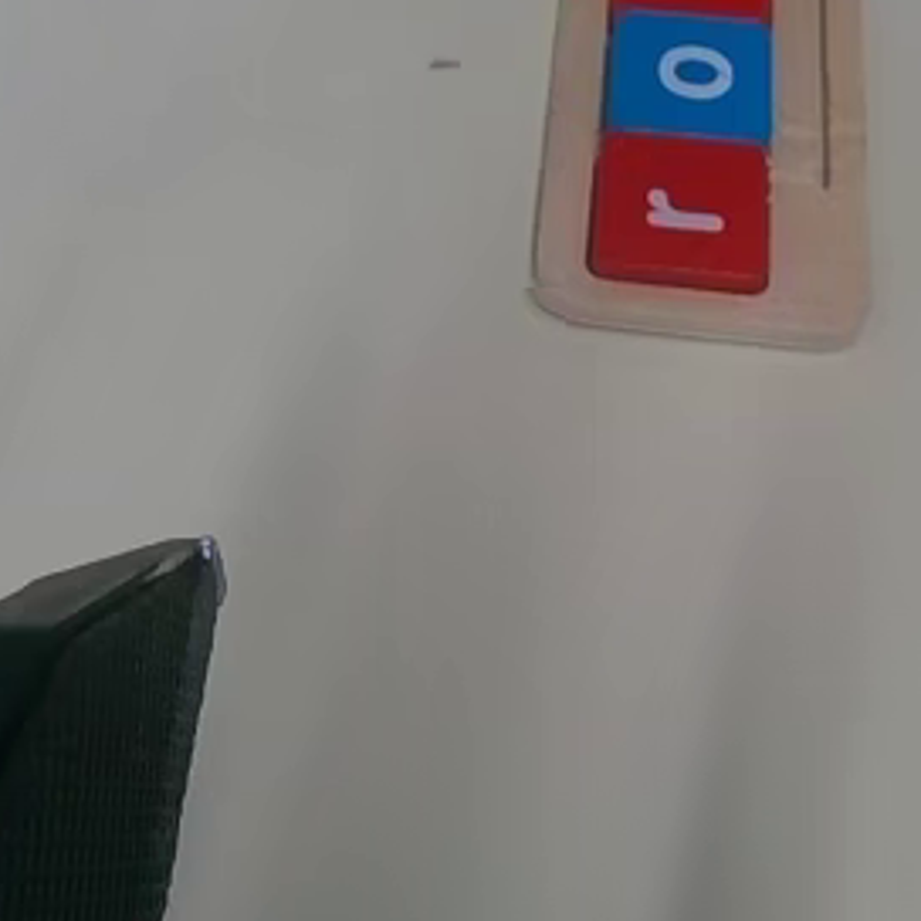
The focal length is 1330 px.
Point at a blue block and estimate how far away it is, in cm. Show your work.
Pixel: (689, 76)
Edge pixels: (611, 69), (770, 83)
Span in pixels = √((770 - 611)² + (83 - 69)²) = 160 px
True span ≈ 2.9 cm
Depth = focal length × true span / span in pixels = 1330 × 2.9 / 160 = 24.1 cm
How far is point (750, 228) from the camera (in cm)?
23.2
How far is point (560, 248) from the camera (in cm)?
23.6
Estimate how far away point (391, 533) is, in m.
0.213
